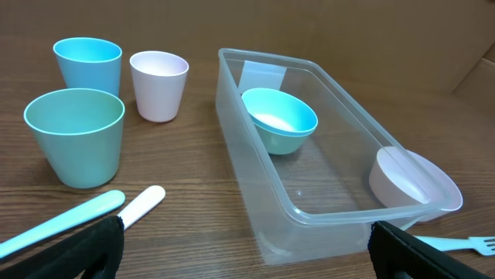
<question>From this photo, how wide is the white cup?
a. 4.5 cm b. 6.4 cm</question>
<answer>b.</answer>
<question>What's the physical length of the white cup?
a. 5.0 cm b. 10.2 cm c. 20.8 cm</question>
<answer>b.</answer>
